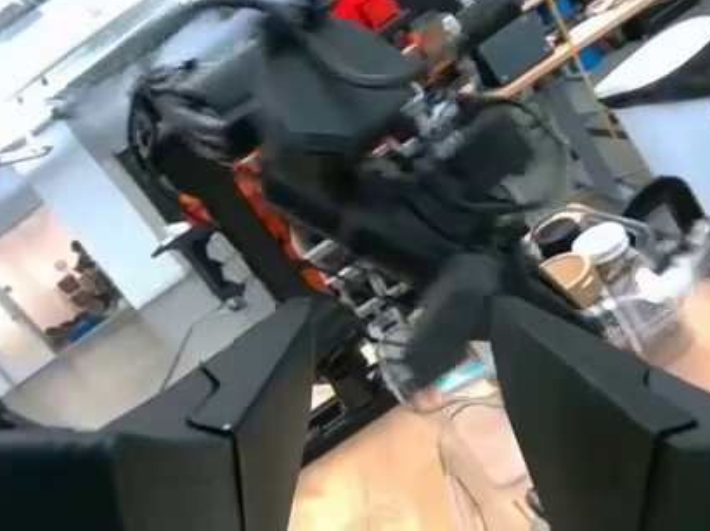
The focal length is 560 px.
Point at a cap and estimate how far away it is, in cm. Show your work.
Pixel: (600, 244)
Edge pixels: (582, 254), (625, 232)
Apparent size = √((625 − 582)² + (254 − 232)²) = 48 px
Physical size ≈ 4.0 cm
Depth = focal length × physical size ÷ apparent size = 560 × 4.0 ÷ 48 = 46.7 cm
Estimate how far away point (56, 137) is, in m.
4.719
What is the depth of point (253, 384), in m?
0.069
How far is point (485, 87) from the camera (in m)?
2.302
